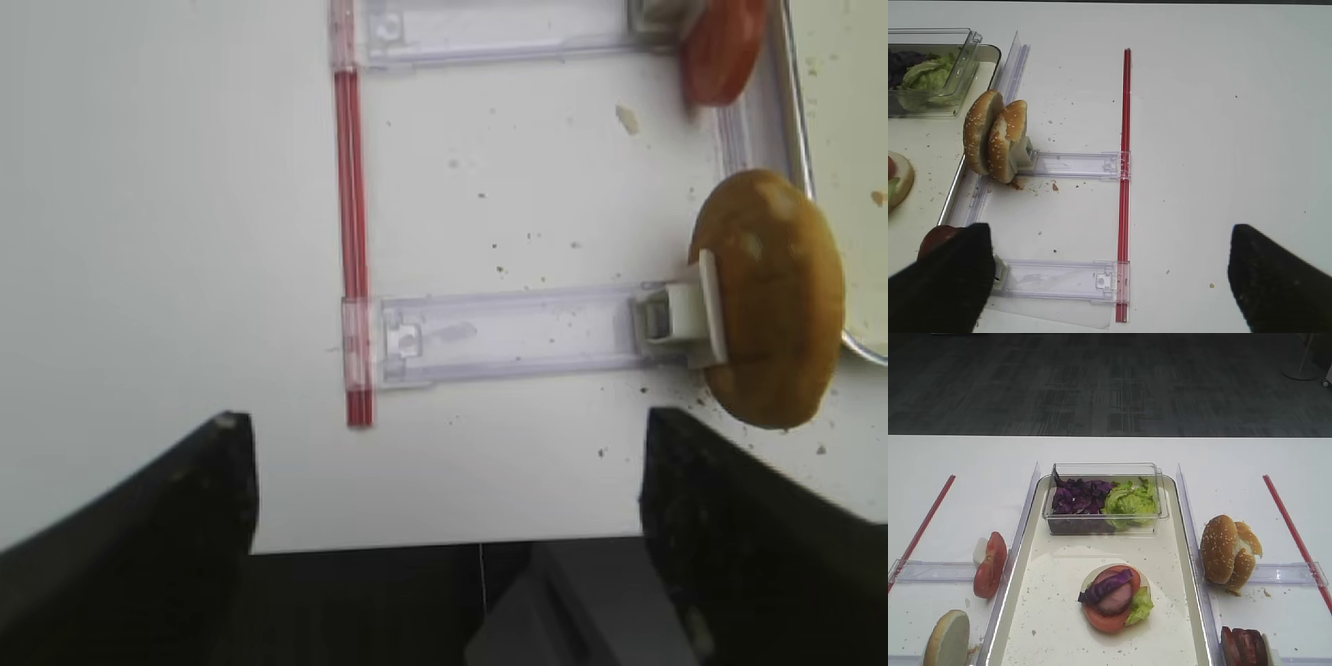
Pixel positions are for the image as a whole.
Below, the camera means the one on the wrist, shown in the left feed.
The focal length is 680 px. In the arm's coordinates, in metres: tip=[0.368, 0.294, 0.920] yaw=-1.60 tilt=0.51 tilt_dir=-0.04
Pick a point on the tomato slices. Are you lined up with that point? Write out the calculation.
Tomato slices: at (720, 49)
Where the gripper would land: (442, 422)
Offset right in the image ≈ 0.104 m
Offset up in the image ≈ 0.138 m
Image right, in the arm's axes = (cos(yaw), sin(yaw)) = (cos(-1.60), sin(-1.60)) = (-0.029, -1.000)
Image up, in the arm's axes = (-sin(yaw), cos(yaw)) = (1.000, -0.029)
Move = offset right × image right + offset up × image up = 0.104 × (-0.029, -1.000) + 0.138 × (1.000, -0.029) = (0.135, -0.108) m
Target = tip + move = (0.368, 0.294) + (0.135, -0.108) = (0.503, 0.186) m
Distance to move = √(0.135² + (-0.108)²) = 0.173 m
Lined up (within 0.02 m)? 0.173 ≥ 0.02, so no
